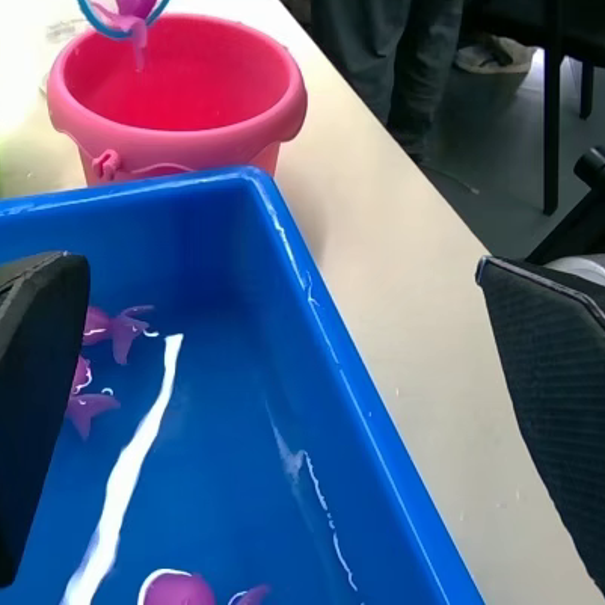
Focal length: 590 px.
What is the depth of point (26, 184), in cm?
30.8
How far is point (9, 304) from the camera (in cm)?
6.8
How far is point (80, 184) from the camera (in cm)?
30.4
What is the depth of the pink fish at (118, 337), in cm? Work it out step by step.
Actual size ≈ 1.8 cm
Endpoints: (118, 316), (118, 362)
Size in pixels = 362 - 316 = 46 px
Depth = focal length · actual size / size in pixels = 590 · 1.8 / 46 = 23.1 cm
